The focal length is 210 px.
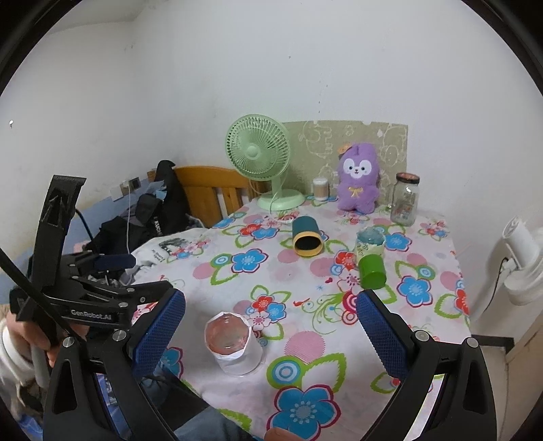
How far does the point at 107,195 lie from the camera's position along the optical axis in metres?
1.115

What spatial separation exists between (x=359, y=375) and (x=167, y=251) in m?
0.709

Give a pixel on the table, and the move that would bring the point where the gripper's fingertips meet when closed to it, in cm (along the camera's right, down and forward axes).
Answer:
[339,389], offset (8.9, 16.9, 7.5)

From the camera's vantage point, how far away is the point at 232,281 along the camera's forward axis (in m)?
0.428

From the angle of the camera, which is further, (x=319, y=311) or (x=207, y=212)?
(x=207, y=212)

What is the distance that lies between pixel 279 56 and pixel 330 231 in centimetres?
66.1

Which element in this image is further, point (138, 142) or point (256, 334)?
point (138, 142)

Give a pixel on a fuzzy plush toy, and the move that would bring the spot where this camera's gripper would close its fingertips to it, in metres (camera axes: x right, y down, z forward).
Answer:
(357,178), offset (0.266, -0.199, 0.454)

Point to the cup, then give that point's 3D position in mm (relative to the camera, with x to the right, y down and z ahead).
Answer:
(234, 343), at (-43, 135, 225)

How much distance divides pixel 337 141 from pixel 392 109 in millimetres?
233

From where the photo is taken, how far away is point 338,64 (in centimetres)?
50.1

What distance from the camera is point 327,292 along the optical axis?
0.366 meters

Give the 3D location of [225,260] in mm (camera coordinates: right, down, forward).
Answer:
(-108, 69, 497)

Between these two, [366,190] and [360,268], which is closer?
[360,268]

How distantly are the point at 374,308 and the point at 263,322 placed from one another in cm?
27.2

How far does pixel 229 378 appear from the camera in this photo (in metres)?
0.239

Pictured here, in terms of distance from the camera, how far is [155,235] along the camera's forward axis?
3.309 ft

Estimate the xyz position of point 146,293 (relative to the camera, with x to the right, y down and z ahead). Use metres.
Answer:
(-0.107, 0.053, 0.153)

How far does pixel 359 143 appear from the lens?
0.611m

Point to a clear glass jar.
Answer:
(404, 200)

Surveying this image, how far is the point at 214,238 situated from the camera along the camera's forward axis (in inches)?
23.33
